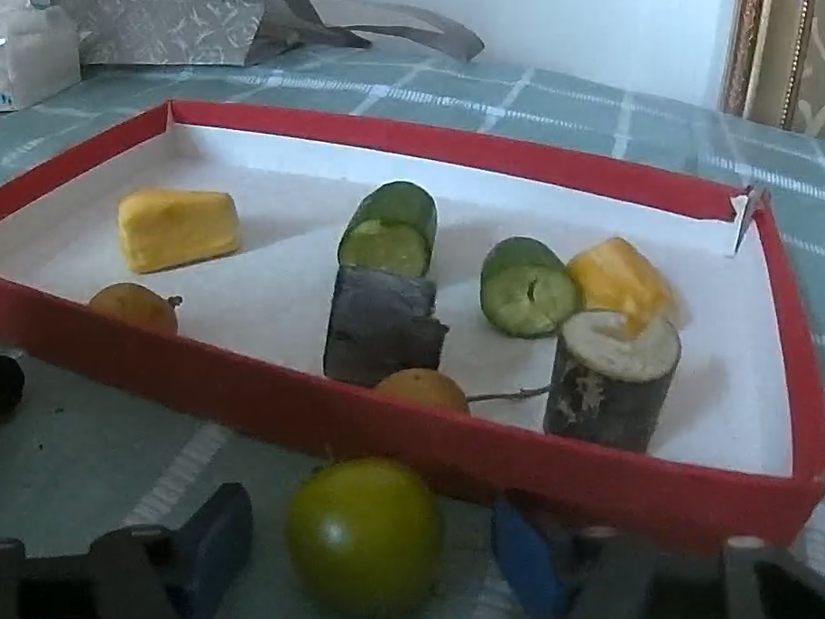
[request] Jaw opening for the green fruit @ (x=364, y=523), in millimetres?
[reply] 33
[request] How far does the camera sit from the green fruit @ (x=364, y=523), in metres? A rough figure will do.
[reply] 0.13
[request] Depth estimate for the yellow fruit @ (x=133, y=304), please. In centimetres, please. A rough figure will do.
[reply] 20
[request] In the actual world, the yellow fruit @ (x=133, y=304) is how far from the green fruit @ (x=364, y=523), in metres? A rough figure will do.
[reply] 0.11
